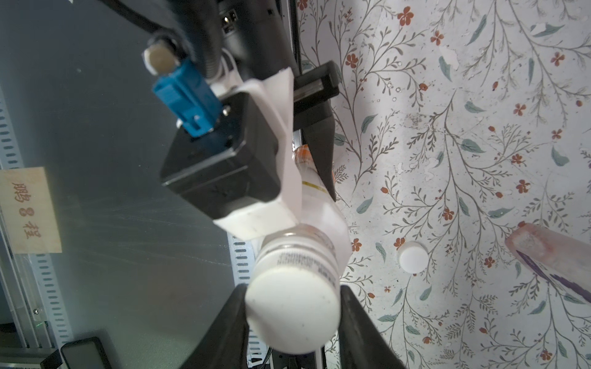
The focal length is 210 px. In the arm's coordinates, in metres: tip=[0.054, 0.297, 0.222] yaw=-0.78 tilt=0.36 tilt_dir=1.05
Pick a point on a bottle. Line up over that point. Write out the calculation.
Bottle: pixel (292, 299)
Where the gripper would land: (308, 201)
Error right in the picture ≈ 0.001 m
Error up in the picture ≈ 0.013 m (measured in the arm's xy plane; from this camera angle, the point appears below the landing spot)
Picture right, in the arm's axes = (cos(yaw), sin(yaw)) = (cos(-0.78), sin(-0.78)) = (0.711, -0.703)
Picture up, in the arm's axes = (-sin(yaw), cos(yaw)) = (0.703, 0.711)
Move = error right · picture right + error up · picture up = 0.001 · (0.711, -0.703) + 0.013 · (0.703, 0.711) = (0.010, 0.009) m
Target = tip + move = (0.054, 0.297) + (0.010, 0.009) = (0.064, 0.306) m
Distance to move = √(0.010² + 0.009²) = 0.013 m
Already lined up (within 0.02 m)? 0.013 < 0.02, so yes
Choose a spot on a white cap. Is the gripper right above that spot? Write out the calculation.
White cap: pixel (413, 256)
Where the gripper would land: (308, 201)
Error right in the picture ≈ 0.148 m
Error up in the picture ≈ -0.067 m
Picture right, in the arm's axes = (cos(yaw), sin(yaw)) = (cos(-0.78), sin(-0.78)) = (0.711, -0.703)
Picture up, in the arm's axes = (-sin(yaw), cos(yaw)) = (0.703, 0.711)
Move = error right · picture right + error up · picture up = 0.148 · (0.711, -0.703) + (-0.067) · (0.703, 0.711) = (0.058, -0.152) m
Target = tip + move = (0.054, 0.297) + (0.058, -0.152) = (0.112, 0.145) m
Distance to move = √(0.058² + (-0.152)²) = 0.163 m
Lined up (within 0.02 m)? 0.163 ≥ 0.02, so no
